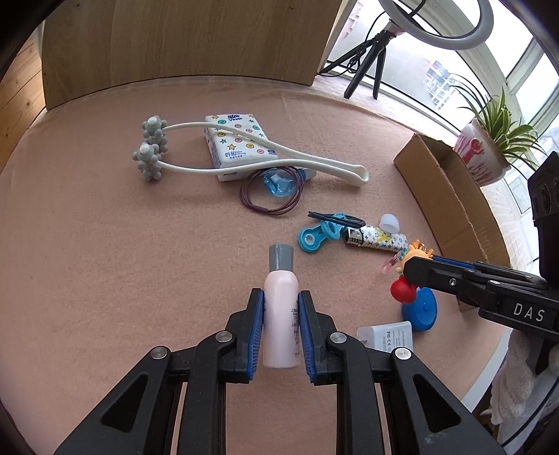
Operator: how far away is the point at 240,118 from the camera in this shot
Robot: approx. 19.4 centimeters
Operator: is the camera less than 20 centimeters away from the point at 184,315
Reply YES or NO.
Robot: YES
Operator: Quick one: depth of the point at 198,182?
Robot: approx. 18.0 centimeters
